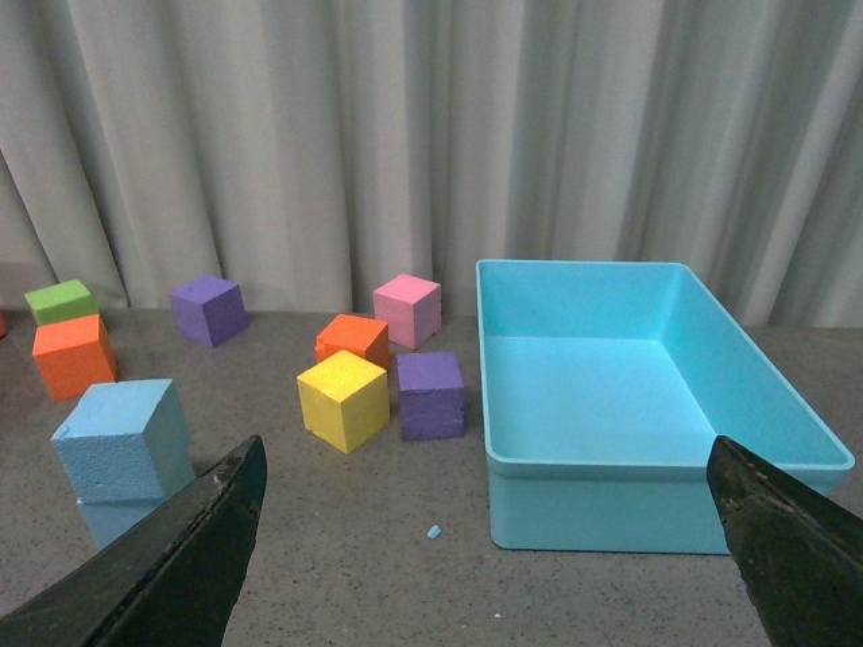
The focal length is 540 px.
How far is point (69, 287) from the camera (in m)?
0.650
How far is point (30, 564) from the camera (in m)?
0.394
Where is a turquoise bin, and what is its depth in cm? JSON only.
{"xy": [647, 519], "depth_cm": 37.0}
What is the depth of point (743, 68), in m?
0.578
